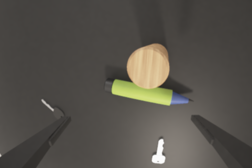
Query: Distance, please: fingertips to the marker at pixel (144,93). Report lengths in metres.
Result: Something like 0.051m.
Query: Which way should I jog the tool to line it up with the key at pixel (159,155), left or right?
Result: Looks like right.
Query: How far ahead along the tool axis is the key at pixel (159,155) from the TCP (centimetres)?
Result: Still 6.2cm.
